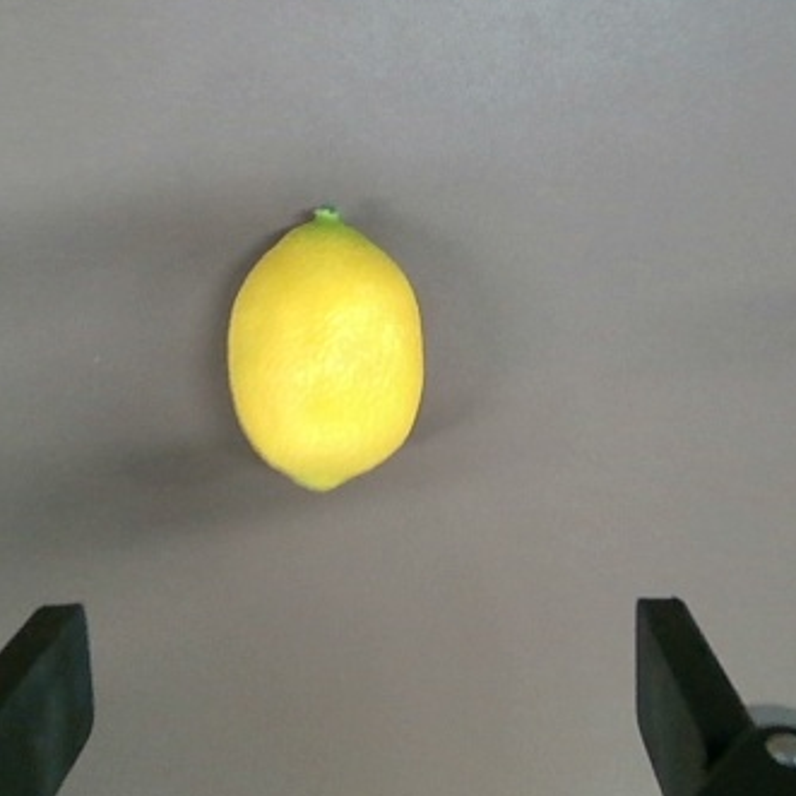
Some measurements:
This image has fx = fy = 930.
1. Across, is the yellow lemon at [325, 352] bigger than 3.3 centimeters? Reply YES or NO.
YES
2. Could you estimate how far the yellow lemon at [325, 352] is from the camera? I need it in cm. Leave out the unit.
27
